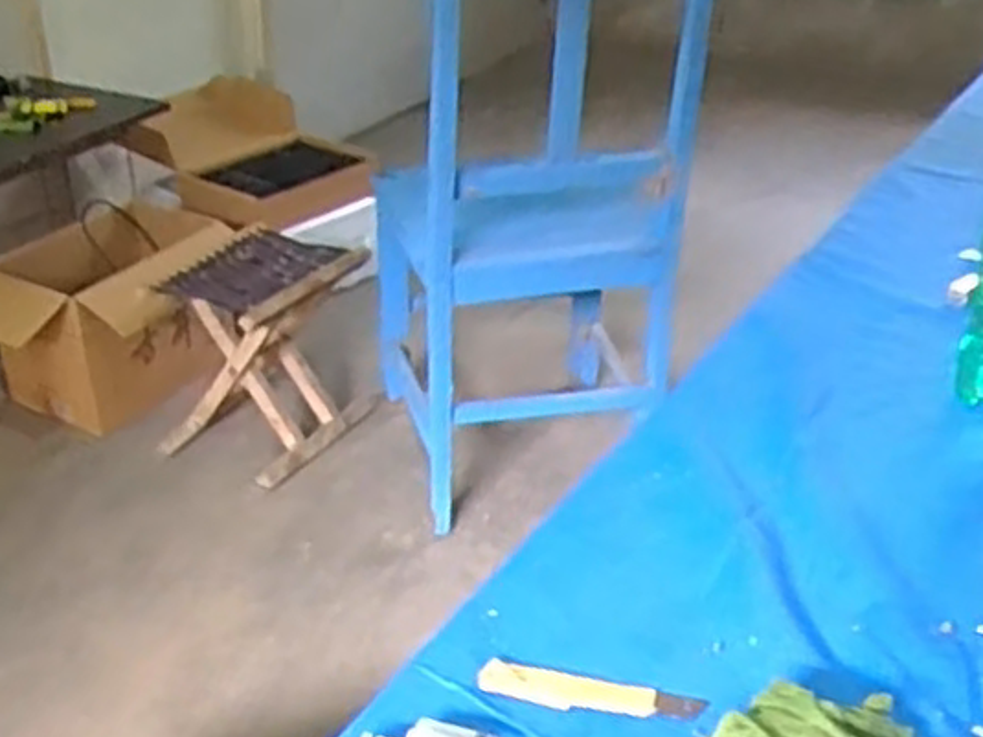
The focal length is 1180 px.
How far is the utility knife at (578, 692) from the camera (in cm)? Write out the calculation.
Edge pixels: (476, 674), (696, 716)
Physical size across the view ≈ 12.0 cm
Apparent size = sqrt((696 - 476)^2 + (716 - 674)^2) = 224 px
Depth = focal length * physical size / apparent size = 1180 * 12.0 / 224 = 63.2 cm
